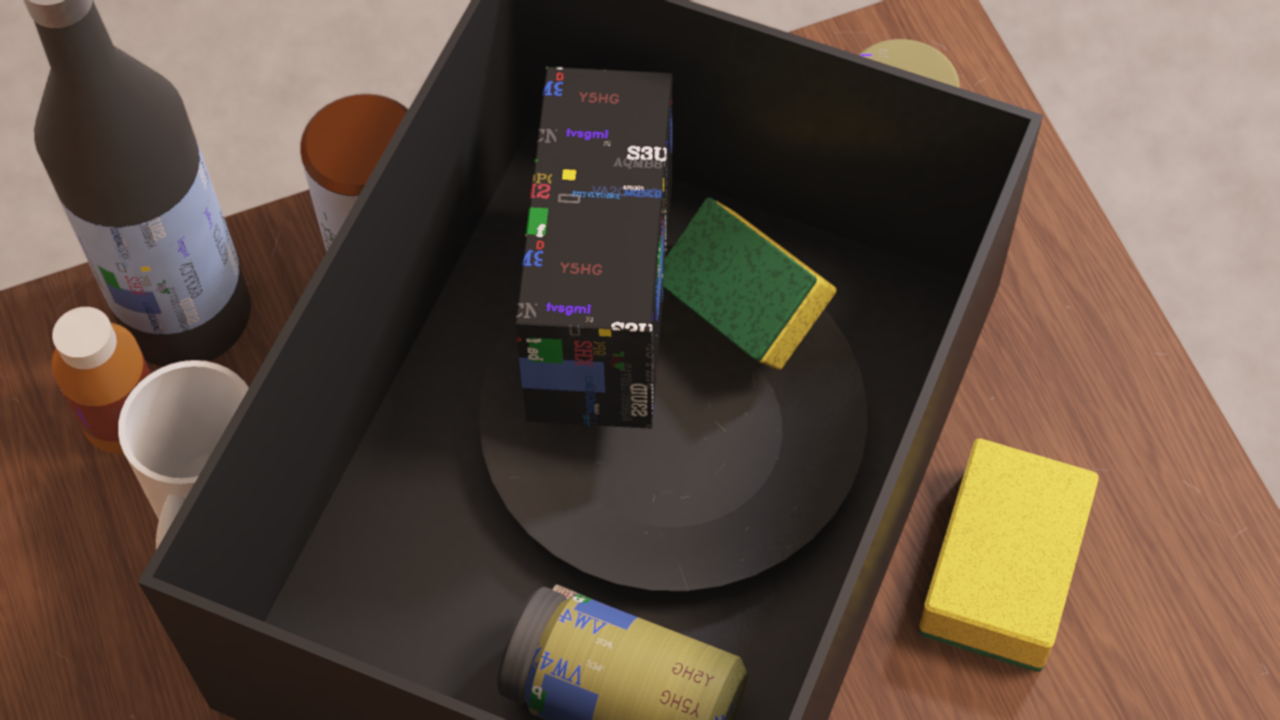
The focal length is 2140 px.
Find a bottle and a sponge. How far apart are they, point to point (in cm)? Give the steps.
Bottle: pixel (96, 372), depth ≈ 112.3 cm
Sponge: pixel (1008, 555), depth ≈ 110.9 cm
Gap across the image ≈ 48.6 cm
Depth gap = 112.3 − 110.9 = 1.4 cm
Distance = √(gap across the image² + depth gap²) = √(48.6² + 1.4²) = 48.6 cm
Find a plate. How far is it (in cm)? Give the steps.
Pixel: (698, 466)
Edges: (479, 415), (859, 465)
Span in the image = √((859 − 479)² + (465 − 415)²) = 383 px
True span ≈ 20.8 cm
Distance = focal length × true span ÷ span in the image = 2140 × 20.8 ÷ 383 = 116.2 cm
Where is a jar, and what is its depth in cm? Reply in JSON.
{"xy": [613, 666], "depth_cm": 105.4}
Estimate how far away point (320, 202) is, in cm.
115.2
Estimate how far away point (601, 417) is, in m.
1.130
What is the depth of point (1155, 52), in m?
2.457
